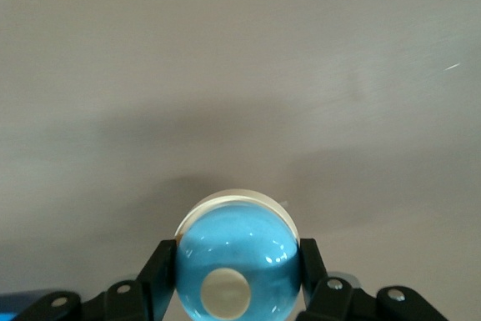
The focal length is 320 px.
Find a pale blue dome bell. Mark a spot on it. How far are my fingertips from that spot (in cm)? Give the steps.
Where the fingertips would meet: pixel (237, 253), depth ≈ 16.4 cm
Pale blue dome bell: pixel (237, 261), depth ≈ 13.1 cm
Ahead = object depth - fingertip depth = 13.1 - 16.4 = -3.3 cm
Right of the fingertips ≈ 0.2 cm
Down from the fingertips ≈ -0.8 cm
Straight-line distance = √(ahead² + right² + down²) = √((-3.3)² + 0.2² + (-0.8)²) = 3.4 cm
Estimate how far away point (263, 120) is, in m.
0.251
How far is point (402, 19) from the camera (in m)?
0.242
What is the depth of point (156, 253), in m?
0.141
